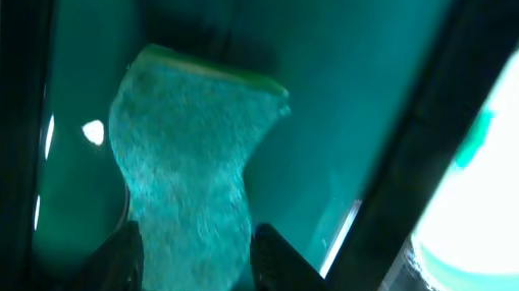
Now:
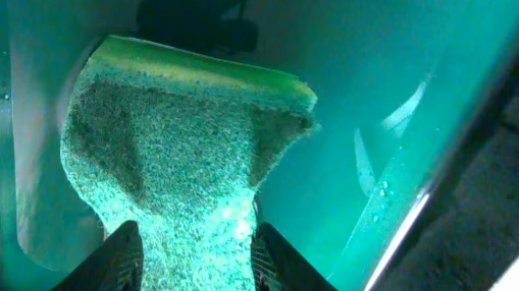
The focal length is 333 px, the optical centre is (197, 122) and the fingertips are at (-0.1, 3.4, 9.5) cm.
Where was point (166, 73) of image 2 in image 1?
[186, 68]
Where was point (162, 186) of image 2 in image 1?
[181, 148]
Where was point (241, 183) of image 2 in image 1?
[235, 151]
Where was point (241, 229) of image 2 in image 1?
[233, 192]
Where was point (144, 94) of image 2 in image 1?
[175, 80]
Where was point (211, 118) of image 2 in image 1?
[218, 99]
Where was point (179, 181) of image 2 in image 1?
[194, 145]
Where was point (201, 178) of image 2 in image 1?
[209, 143]
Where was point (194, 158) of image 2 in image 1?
[205, 128]
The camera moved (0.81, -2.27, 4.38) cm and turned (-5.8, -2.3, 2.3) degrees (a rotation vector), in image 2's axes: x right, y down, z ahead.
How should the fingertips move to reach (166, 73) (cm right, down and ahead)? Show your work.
Match in image 1: (186, 68)
Lens distortion: small
With the camera's turn undone = (186, 68) rotated by (5.8, 2.3, -2.3) degrees = (196, 33)
Disparity in y = 33 − 73 = -40 px
Pixels from centre = 33 − 122 = -89 px
Depth = (focal length × move down − pixels from centre × move ahead) / disparity = (333 × (-2.27) − (-89) × 4.38) / (-40) = (-755.91 − (-389.82)) / (-40) = -366.09 / (-40) = 9.2 cm
Right of the camera = (x − centre x) × depth / focal length = (166 − 197) × 9.2 / 333 = -0.9 cm
Down from the camera = (y − centre y) × depth / focal length = (73 − 122) × 9.2 / 333 = -1.4 cm
From the fingertips = (right, down, depth) − fingertips = (-0.9, -1.4, 9.2) − (-0.1, 3.4, 9.5) = (-0.8, -4.8, -0.3) cm
Between the fingers? no
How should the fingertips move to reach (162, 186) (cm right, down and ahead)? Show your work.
Match in image 1: (181, 148)
Lens distortion: small
With the camera's turn undone = (181, 148) rotated by (5.8, 2.3, -2.3) degrees = (195, 115)
Disparity in y = 115 − 186 = -71 px
Pixels from centre = 115 − 122 = -7 px
Depth = (focal length × move down − pixels from centre × move ahead) / disparity = (333 × (-2.27) − (-7) × 4.38) / (-71) = (-755.91 − (-30.66)) / (-71) = -725.25 / (-71) = 10.2 cm
Right of the camera = (x − centre x) × depth / focal length = (162 − 197) × 10.2 / 333 = -1.1 cm
Down from the camera = (y − centre y) × depth / focal length = (186 − 122) × 10.2 / 333 = 2.0 cm
From the fingertips = (right, down, depth) − fingertips = (-1.1, 2.0, 10.2) − (-0.1, 3.4, 9.5) = (-1.0, -1.4, 0.7) cm
Between the fingers? maybe
